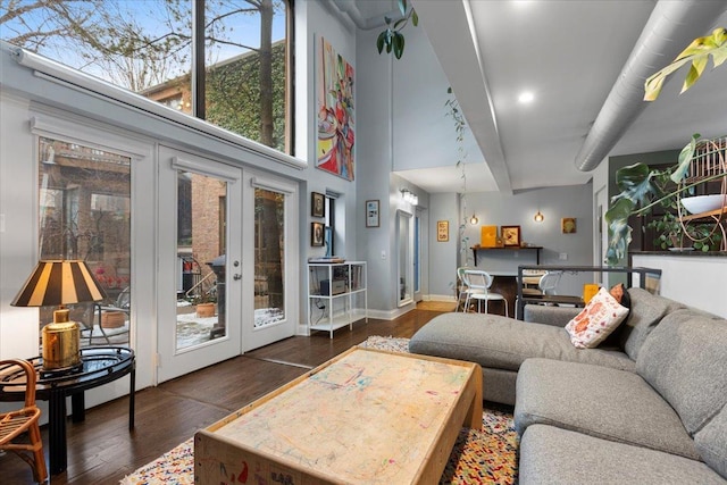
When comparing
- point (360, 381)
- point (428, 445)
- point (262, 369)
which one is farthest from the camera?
point (262, 369)

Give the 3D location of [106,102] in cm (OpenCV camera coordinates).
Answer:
(-182, -99, 238)

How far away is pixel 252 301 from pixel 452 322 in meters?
2.24

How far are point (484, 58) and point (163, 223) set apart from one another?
9.45ft

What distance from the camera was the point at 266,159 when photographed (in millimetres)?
3824

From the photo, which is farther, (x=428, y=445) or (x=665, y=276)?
(x=665, y=276)

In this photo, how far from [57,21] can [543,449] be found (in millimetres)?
3725

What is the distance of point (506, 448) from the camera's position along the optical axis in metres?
1.92

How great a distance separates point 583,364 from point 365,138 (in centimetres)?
466

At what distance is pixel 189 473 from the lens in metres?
1.72

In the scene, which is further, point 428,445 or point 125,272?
point 125,272

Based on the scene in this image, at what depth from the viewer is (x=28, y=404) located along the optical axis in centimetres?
158

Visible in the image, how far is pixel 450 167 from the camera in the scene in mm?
5254

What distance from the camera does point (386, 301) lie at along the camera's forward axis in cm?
546

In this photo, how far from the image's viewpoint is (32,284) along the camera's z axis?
1.77 meters

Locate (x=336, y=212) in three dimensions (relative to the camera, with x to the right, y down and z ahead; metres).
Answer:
(-0.43, -0.48, 5.45)

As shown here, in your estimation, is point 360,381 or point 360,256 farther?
point 360,256

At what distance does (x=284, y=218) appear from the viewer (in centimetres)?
434

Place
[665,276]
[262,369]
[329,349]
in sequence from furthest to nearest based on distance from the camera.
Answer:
[329,349], [262,369], [665,276]

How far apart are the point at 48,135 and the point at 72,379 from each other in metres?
1.56

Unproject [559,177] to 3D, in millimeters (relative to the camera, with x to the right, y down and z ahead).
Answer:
(3576, -1182, 6133)

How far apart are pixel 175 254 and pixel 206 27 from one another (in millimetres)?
2296

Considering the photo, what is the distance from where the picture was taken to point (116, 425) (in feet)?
7.16
